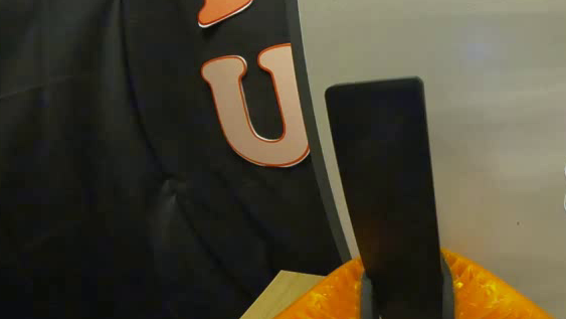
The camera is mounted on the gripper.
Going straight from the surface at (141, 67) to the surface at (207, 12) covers 230 mm.
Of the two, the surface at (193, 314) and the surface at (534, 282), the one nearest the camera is the surface at (534, 282).
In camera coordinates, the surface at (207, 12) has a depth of 628 mm.
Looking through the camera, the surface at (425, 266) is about 104 mm away.
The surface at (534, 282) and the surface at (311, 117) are 154 mm apart.
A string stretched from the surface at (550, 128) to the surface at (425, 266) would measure 80 mm.
